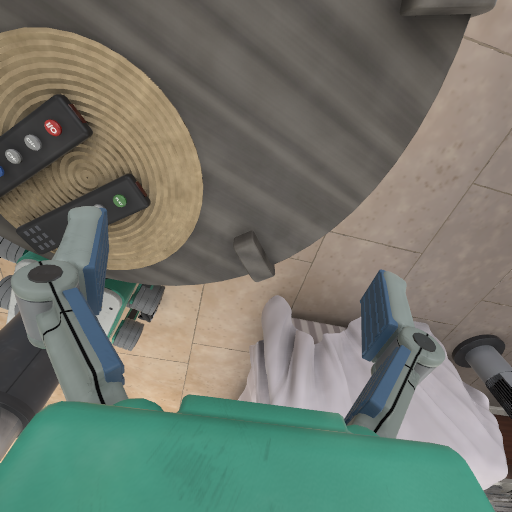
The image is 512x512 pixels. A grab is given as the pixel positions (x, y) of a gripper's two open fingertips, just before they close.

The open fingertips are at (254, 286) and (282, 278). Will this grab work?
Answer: No

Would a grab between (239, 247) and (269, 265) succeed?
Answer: No

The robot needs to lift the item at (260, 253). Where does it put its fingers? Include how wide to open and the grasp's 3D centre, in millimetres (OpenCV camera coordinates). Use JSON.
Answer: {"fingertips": [[238, 263], [271, 249]], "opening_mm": 55, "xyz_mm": [-2, 1, 394]}

